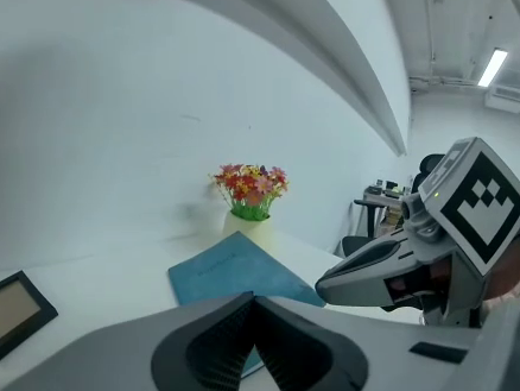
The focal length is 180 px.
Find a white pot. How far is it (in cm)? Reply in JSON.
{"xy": [257, 232], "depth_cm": 35.6}
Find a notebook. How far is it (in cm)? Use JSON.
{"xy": [233, 267], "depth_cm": 26.0}
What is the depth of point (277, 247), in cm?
41.2
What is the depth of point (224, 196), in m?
0.450
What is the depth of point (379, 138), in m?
1.445
